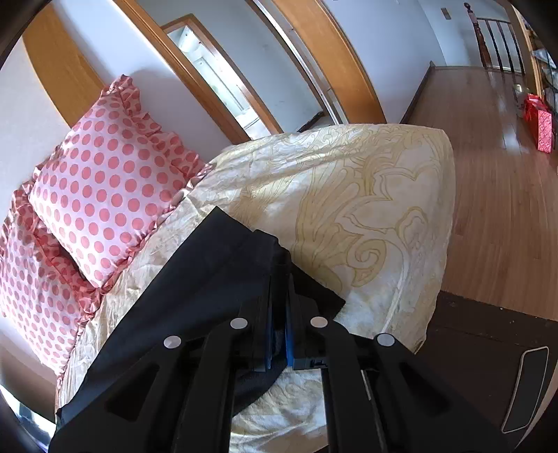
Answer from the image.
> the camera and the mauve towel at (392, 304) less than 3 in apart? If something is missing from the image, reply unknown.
unknown
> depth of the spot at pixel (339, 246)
about 5.1 in
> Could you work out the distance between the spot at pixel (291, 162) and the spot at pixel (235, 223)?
about 3.9 in
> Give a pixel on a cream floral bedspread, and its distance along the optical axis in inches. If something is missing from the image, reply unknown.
(367, 195), 5.7 in
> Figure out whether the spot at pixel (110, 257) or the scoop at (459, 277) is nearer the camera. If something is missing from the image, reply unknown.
unknown
